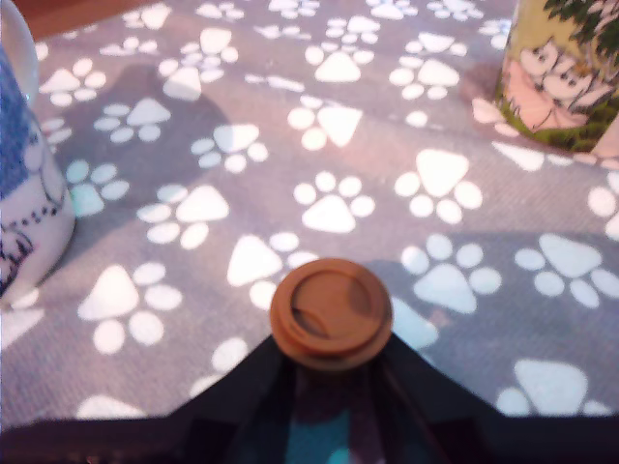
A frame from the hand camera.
Question: For a two-finger grasp, how wide is the brown capsule, in centimeters? Tell me briefly.
Answer: The physical width of the brown capsule comes out to 2.9 cm.

Question: How far into the scene is the brown capsule, counting from the camera, in centimeters? Tell me briefly.
Answer: The estimated depth of the brown capsule from the camera is 10.4 cm.

